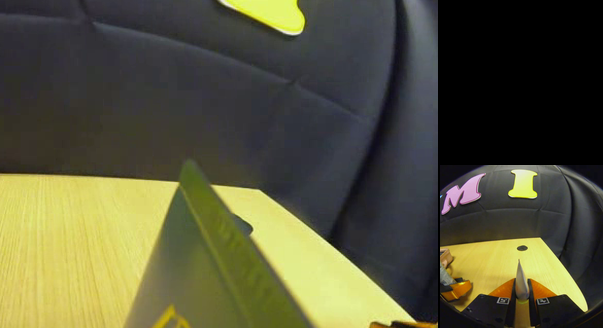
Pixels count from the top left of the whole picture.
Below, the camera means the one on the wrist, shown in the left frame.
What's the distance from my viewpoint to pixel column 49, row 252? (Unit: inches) The depth is 9.3 in.
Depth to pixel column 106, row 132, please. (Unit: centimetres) 38.5 cm from the camera.
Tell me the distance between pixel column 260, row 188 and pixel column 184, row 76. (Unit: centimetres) Close to 24.8 cm.
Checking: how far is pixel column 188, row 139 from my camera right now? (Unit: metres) Pixel column 188, row 139 sits about 0.443 m away.
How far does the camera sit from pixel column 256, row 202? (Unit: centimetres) I'd estimate 48.4 cm.
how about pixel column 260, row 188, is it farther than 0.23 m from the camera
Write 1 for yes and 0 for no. 1
